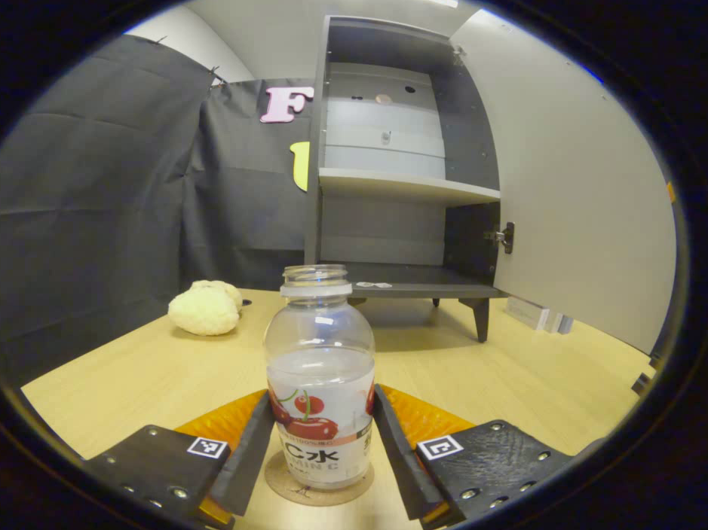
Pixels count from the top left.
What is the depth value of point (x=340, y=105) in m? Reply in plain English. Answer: As far as I can tell, point (x=340, y=105) is 0.527 m from the camera.
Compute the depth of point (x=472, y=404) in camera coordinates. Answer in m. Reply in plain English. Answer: Point (x=472, y=404) sits 0.230 m from the camera.
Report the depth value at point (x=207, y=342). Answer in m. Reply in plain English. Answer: The z-distance from the camera to point (x=207, y=342) is 0.333 m.
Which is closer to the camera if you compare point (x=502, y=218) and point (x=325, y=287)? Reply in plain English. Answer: In this photo, of point (x=502, y=218) and point (x=325, y=287), the one closer to the camera is point (x=325, y=287).
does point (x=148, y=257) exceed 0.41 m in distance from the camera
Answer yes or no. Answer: yes
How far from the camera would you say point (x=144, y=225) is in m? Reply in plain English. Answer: The camera sees point (x=144, y=225) at a depth of 0.548 m.
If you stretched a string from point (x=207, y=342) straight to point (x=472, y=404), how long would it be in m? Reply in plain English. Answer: The distance from point (x=207, y=342) to point (x=472, y=404) is 0.415 m.
